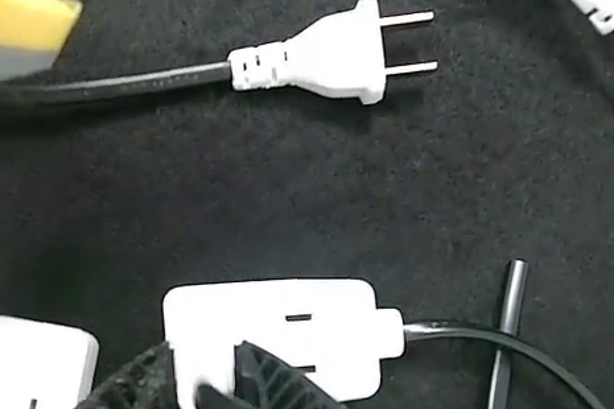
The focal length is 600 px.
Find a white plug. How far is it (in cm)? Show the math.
Pixel: (332, 60)
Edges: (320, 18), (352, 97)
Apparent span = sqrt((352 - 320)^2 + (97 - 18)^2) = 85 px
True span: about 2.1 cm
Distance = focal length * true span / apparent span = 600 * 2.1 / 85 = 14.8 cm
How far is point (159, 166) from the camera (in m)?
0.157
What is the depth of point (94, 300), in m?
0.154
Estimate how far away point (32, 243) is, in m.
0.154
